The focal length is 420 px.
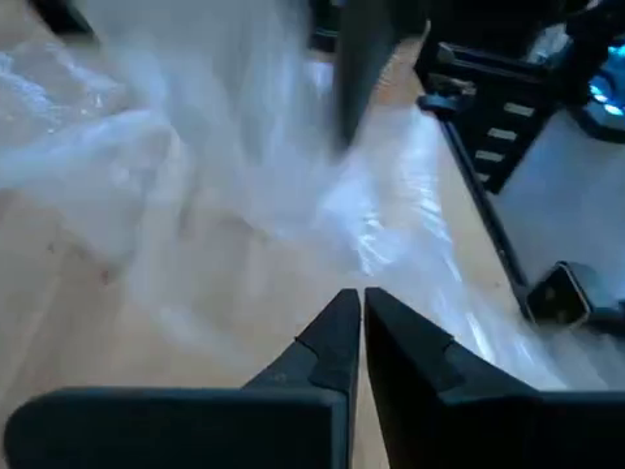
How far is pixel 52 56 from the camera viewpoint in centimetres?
41.1

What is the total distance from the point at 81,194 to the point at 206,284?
116mm

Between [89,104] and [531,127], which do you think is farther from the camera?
[531,127]

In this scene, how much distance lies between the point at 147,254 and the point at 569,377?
280 mm

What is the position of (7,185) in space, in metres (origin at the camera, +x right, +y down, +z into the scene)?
(-0.206, -0.033, 0.286)

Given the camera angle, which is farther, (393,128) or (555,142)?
(555,142)

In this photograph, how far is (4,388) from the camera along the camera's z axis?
7.81 inches

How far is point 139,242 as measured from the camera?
277 mm

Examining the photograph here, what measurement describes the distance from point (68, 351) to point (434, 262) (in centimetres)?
24.9

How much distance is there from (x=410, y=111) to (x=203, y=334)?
0.377 meters

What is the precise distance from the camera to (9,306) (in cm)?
22.7

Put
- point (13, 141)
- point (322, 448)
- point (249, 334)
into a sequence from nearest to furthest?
point (322, 448), point (249, 334), point (13, 141)

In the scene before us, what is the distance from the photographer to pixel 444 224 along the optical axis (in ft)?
1.190

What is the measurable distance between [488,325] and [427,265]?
0.061m

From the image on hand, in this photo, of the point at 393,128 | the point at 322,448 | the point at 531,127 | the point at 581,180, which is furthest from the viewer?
the point at 581,180

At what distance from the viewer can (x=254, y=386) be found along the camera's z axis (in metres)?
0.062

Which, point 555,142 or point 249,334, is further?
point 555,142

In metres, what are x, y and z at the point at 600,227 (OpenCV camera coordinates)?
(1.264, -0.031, 1.811)

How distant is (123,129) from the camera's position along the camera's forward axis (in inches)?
13.81

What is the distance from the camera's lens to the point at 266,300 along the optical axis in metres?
0.267

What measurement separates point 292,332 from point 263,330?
17 mm

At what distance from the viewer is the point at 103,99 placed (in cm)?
37.7

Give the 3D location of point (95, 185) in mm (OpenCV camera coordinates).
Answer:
(-156, -35, 304)
